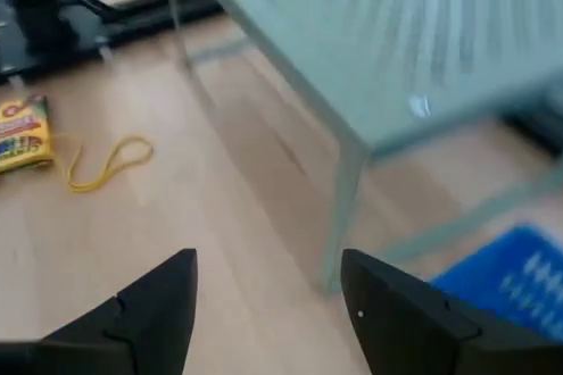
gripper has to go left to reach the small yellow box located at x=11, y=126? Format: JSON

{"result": true}

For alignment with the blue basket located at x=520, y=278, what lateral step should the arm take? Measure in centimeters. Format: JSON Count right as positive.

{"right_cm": 17}

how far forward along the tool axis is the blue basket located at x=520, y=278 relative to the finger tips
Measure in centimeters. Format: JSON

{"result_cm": 11}

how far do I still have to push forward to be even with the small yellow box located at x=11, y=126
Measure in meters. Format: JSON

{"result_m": 0.28}

